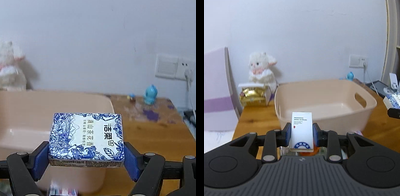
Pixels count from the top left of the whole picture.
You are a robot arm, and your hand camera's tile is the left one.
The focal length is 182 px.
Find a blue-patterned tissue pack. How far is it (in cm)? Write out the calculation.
Pixel: (86, 139)
Opposite edges: (49, 140), (123, 140)
Size in the image = 123 - 49 = 74 px
True size ≈ 5.6 cm
Depth = focal length · true size / size in the image = 182 · 5.6 / 74 = 13.8 cm
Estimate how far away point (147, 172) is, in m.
0.077
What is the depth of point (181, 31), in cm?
58.6
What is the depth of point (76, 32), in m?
0.628
